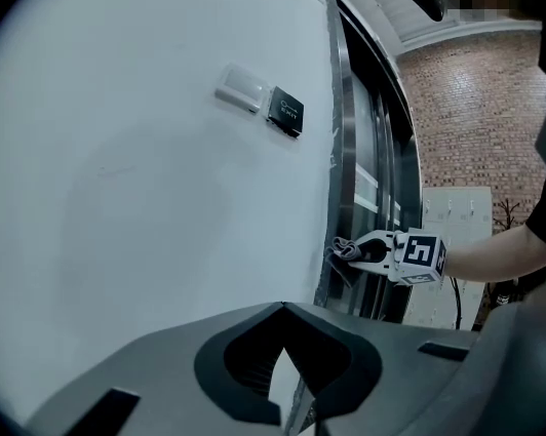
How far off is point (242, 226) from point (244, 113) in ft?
0.643

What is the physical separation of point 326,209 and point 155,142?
0.356m

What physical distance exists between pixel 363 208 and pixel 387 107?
1188mm

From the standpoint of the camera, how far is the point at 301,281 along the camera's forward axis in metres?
0.325

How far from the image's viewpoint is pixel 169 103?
0.568 ft

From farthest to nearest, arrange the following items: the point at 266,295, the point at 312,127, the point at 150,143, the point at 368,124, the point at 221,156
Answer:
1. the point at 368,124
2. the point at 312,127
3. the point at 266,295
4. the point at 221,156
5. the point at 150,143

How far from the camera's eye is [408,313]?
1.277m

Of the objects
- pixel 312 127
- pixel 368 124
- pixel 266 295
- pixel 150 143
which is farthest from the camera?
pixel 368 124

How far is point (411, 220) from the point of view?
56.17 inches

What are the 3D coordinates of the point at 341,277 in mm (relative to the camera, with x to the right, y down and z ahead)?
(166, 147, 346)

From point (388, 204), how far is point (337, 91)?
94.6cm

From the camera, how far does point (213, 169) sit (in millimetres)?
219

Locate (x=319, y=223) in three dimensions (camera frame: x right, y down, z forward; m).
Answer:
(0.109, 0.012, 0.350)

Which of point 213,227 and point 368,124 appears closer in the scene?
point 213,227

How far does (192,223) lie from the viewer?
20.5 centimetres

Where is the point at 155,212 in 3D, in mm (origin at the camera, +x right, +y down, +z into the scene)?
(-153, -7, 178)

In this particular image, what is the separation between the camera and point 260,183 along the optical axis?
0.865 feet

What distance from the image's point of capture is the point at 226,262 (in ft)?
0.767

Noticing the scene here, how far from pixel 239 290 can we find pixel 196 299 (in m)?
0.071

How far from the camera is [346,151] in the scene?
1.151ft

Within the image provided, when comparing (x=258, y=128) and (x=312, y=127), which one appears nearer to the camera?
(x=258, y=128)

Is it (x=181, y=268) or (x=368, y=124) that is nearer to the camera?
(x=181, y=268)

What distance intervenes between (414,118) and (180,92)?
10.680 ft
